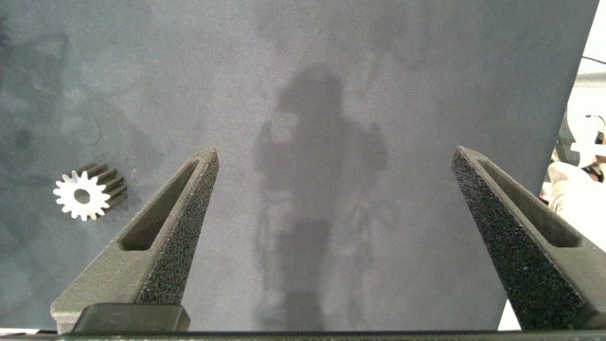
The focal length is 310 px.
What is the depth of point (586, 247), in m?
0.077
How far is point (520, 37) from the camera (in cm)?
28.7
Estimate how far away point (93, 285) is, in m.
0.067
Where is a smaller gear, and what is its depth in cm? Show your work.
Pixel: (91, 192)
Edges: (80, 169), (101, 215)
Size in pixels = √((101 - 80)² + (215 - 169)²) = 51 px
True size ≈ 4.7 cm
Depth = focal length × true size / size in pixels = 310 × 4.7 / 51 = 28.6 cm
